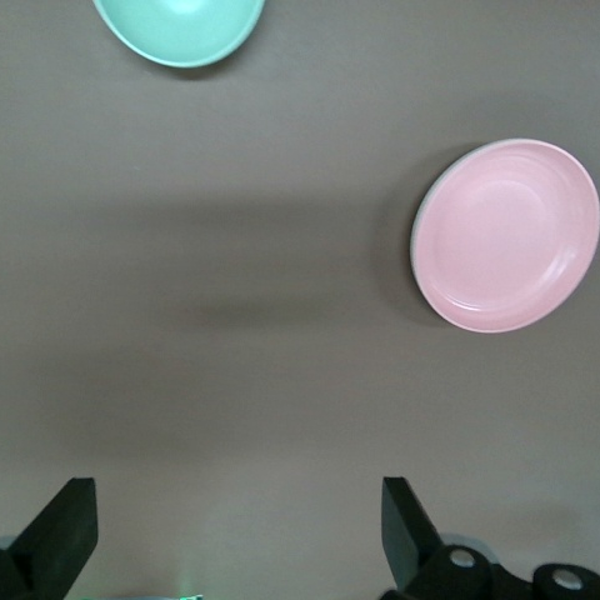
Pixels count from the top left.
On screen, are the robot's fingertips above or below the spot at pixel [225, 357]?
The robot's fingertips appear below the spot at pixel [225, 357] in the 2D image.

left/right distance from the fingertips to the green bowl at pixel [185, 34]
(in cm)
Should be 6.3 cm to the left.

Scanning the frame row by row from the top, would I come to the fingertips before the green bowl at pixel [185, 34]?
No.

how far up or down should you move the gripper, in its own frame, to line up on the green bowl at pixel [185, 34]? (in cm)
You'd move 27.0 cm up.

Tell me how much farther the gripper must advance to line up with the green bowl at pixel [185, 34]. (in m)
Something like 0.270 m.

